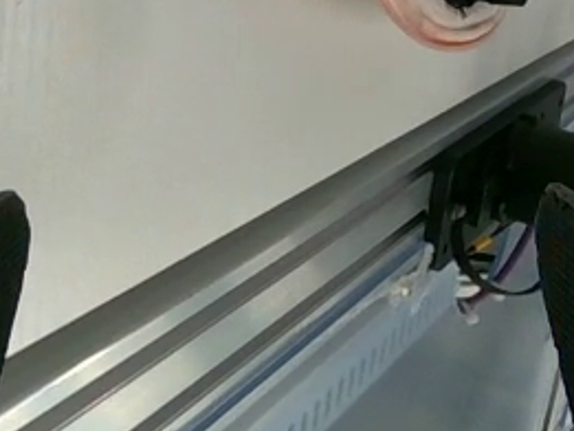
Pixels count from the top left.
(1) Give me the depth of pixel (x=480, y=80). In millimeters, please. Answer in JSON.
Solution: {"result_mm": 485}
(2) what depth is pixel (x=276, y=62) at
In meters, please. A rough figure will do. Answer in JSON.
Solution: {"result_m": 0.30}
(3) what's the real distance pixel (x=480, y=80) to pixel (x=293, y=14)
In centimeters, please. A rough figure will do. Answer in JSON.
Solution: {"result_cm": 22}
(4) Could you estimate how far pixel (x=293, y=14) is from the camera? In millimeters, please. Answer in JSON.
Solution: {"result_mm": 297}
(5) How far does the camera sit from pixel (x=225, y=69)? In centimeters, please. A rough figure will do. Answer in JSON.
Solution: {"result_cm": 27}
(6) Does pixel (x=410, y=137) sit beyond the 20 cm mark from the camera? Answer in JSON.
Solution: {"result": true}
